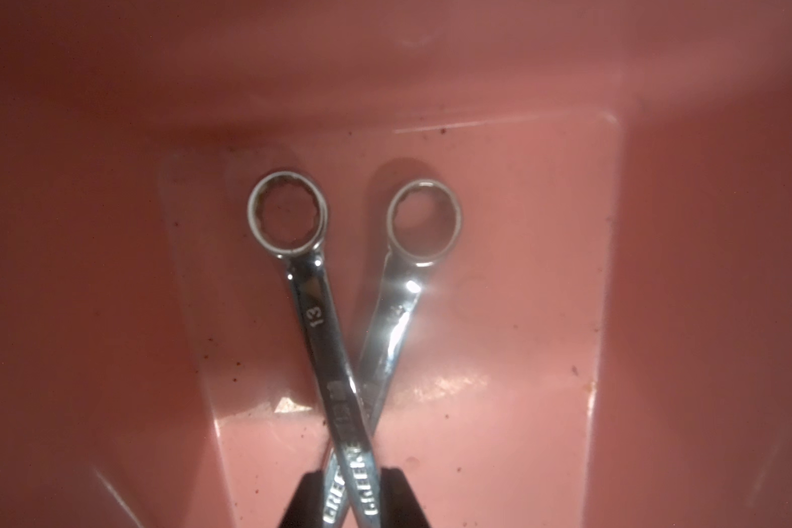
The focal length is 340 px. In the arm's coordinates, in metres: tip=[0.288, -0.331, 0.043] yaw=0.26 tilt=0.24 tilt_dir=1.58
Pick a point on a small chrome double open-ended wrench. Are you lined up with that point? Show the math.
Small chrome double open-ended wrench: pixel (350, 415)
Going straight down, the gripper lands at: (354, 435)
Offset right in the picture ~ -0.001 m
Offset up in the picture ~ 0.008 m
Picture right, in the arm's axes = (cos(yaw), sin(yaw)) = (cos(0.26), sin(0.26)) = (0.966, 0.257)
Picture up, in the arm's axes = (-sin(yaw), cos(yaw)) = (-0.257, 0.966)
Move = offset right * picture right + offset up * picture up = -0.001 * (0.966, 0.257) + 0.008 * (-0.257, 0.966) = (-0.003, 0.007) m
Goal = tip + move = (0.288, -0.331) + (-0.003, 0.007) = (0.285, -0.324) m
Distance to move = sqrt((-0.003)**2 + 0.007**2) = 0.008 m
Lined up (within 0.02 m)? 0.008 < 0.02, so yes
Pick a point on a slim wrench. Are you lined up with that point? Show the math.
Slim wrench: pixel (407, 268)
Going straight down, the gripper lands at: (354, 435)
Offset right in the picture ~ 0.017 m
Offset up in the picture ~ 0.051 m
Picture right, in the arm's axes = (cos(yaw), sin(yaw)) = (cos(0.26), sin(0.26)) = (0.966, 0.257)
Picture up, in the arm's axes = (-sin(yaw), cos(yaw)) = (-0.257, 0.966)
Move = offset right * picture right + offset up * picture up = 0.017 * (0.966, 0.257) + 0.051 * (-0.257, 0.966) = (0.003, 0.054) m
Goal = tip + move = (0.288, -0.331) + (0.003, 0.054) = (0.291, -0.277) m
Distance to move = sqrt(0.003**2 + 0.054**2) = 0.054 m
Lined up (within 0.02 m)? 0.054 >= 0.02, so no
